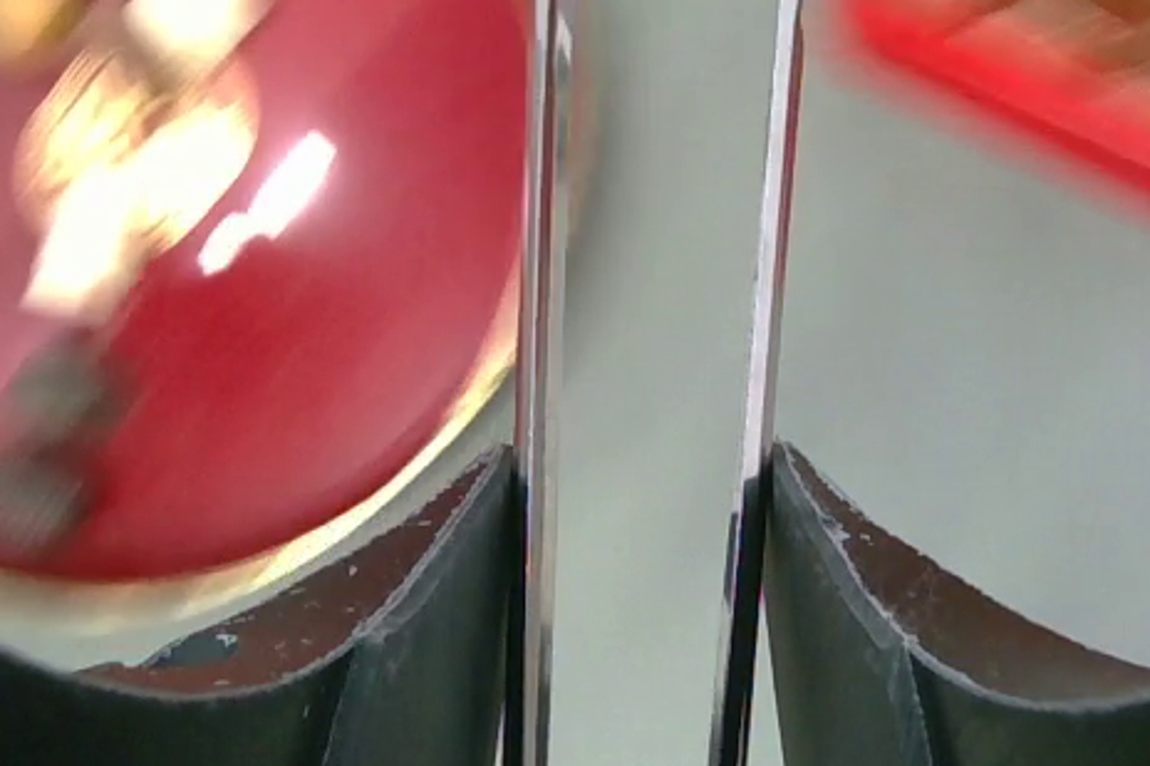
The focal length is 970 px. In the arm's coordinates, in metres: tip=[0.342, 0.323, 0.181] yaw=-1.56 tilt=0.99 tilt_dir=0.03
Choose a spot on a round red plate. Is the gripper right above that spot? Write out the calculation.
Round red plate: pixel (293, 375)
Going straight down, the gripper lands at: (658, 460)
Gap right in the picture ≈ -0.119 m
Gap up in the picture ≈ 0.027 m
Picture right, in the arm's axes = (cos(yaw), sin(yaw)) = (cos(-1.56), sin(-1.56)) = (0.011, -1.000)
Picture up, in the arm's axes = (-sin(yaw), cos(yaw)) = (1.000, 0.011)
Move = gap right * picture right + gap up * picture up = -0.119 * (0.011, -1.000) + 0.027 * (1.000, 0.011) = (0.026, 0.119) m
Goal = tip + move = (0.342, 0.323) + (0.026, 0.119) = (0.368, 0.442) m
Distance to move = sqrt(0.026^2 + 0.119^2) = 0.122 m
Lined up (within 0.02 m)? 0.122 >= 0.02, so no
